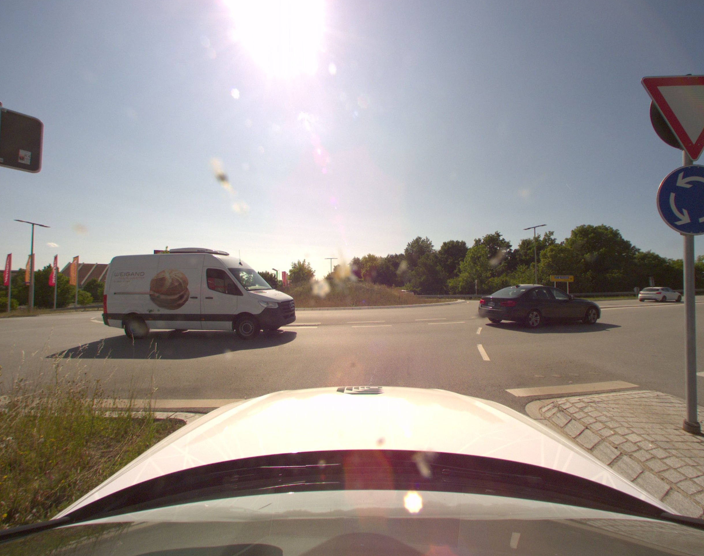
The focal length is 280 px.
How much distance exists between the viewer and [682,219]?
94.3 inches

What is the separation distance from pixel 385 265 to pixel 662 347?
2569 inches

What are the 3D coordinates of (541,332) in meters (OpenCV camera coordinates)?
(5.65, 1.61, 8.25)

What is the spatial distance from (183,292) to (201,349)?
8.06ft

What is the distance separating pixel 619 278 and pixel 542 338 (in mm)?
53536

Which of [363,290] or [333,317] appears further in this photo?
[363,290]

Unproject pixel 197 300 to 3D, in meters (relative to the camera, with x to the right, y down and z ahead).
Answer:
(-4.54, 0.65, 8.27)

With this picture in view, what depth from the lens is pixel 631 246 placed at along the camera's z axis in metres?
49.1

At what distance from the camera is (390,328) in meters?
9.50

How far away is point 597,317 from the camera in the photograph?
12106 mm

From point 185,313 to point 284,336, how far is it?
2.97m

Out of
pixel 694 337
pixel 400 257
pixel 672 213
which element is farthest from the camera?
pixel 400 257

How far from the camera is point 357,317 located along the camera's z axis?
525 inches

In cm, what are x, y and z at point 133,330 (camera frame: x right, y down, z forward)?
(-671, 160, 864)

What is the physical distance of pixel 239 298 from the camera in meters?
8.08

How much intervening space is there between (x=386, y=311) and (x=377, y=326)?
20.7 ft

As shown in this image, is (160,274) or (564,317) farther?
(564,317)

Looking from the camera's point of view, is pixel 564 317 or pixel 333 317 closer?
pixel 564 317

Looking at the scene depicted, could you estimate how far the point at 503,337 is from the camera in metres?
7.53

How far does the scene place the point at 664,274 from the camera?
4374 centimetres

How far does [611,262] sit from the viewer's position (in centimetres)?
4852

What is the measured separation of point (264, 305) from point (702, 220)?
27.0ft

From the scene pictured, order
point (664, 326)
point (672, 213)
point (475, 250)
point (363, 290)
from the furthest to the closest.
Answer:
point (475, 250)
point (363, 290)
point (664, 326)
point (672, 213)
